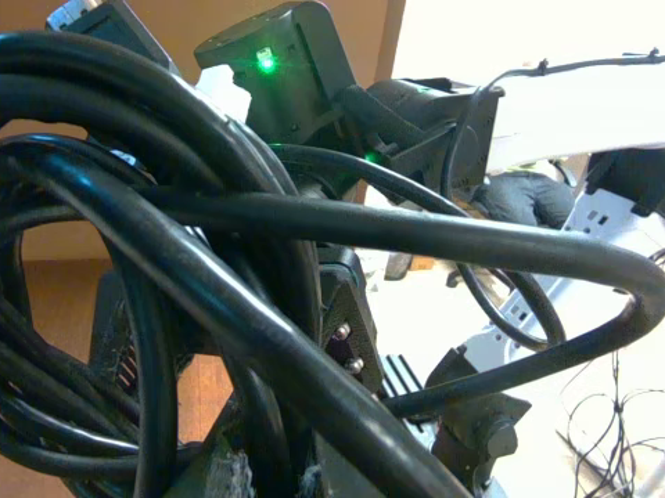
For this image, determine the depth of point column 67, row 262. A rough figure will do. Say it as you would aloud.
Eighty-two centimetres.
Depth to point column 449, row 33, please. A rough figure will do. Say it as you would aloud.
One hundred ninety-four centimetres.
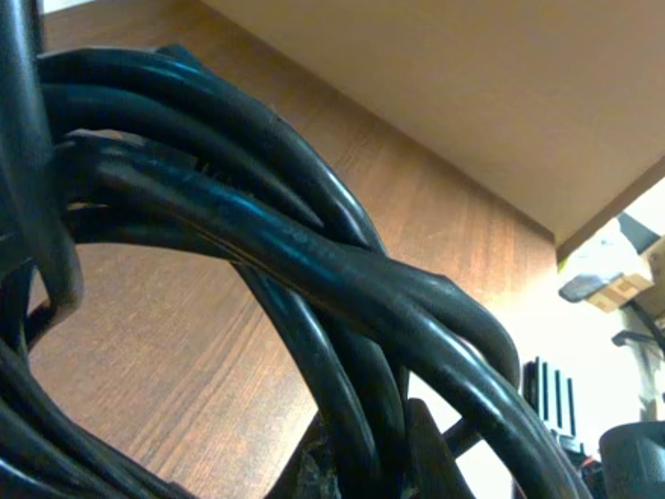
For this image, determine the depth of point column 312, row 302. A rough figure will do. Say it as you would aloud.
Eight centimetres.
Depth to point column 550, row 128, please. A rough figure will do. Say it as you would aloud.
Seventy-seven centimetres.
